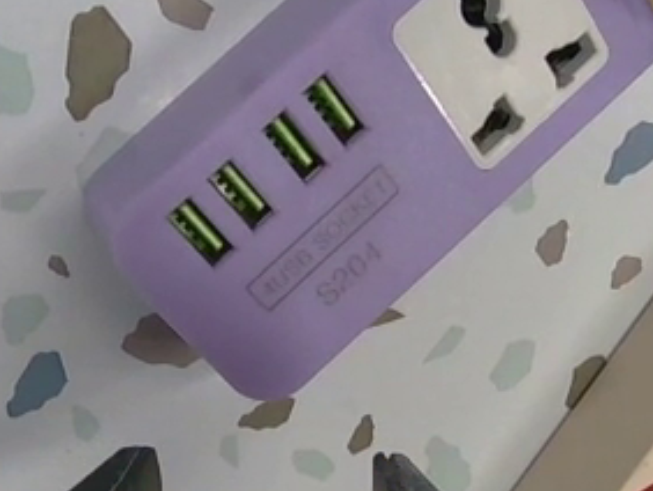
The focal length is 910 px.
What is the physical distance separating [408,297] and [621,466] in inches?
2.59

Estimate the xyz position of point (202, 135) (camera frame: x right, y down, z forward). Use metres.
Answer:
(-0.021, -0.018, 0.152)

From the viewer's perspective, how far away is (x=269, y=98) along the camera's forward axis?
153 millimetres

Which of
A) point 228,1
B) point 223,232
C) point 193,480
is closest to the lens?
point 223,232

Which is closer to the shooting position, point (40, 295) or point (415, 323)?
point (40, 295)

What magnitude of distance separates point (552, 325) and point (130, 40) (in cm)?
12.2

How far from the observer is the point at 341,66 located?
0.156 m

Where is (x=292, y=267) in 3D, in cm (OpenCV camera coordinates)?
(-0.6, 0.4, 16.1)

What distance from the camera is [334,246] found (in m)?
0.163

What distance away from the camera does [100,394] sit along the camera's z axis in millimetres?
188

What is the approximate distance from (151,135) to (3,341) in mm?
51

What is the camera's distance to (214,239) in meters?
0.156

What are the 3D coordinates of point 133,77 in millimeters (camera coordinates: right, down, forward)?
(-37, -32, 174)

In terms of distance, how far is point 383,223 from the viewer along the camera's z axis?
0.166m

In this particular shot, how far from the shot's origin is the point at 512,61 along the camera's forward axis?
6.56 inches

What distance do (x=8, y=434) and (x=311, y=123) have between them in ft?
0.297

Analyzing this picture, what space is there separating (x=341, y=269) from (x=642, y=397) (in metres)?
0.098

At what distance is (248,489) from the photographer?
0.207 metres

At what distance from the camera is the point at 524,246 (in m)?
0.217

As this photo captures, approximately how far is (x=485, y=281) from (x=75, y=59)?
0.345 ft

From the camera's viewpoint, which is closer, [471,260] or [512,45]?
[512,45]

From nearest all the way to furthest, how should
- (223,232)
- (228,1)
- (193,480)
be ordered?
(223,232) → (228,1) → (193,480)

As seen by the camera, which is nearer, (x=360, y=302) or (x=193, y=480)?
(x=360, y=302)
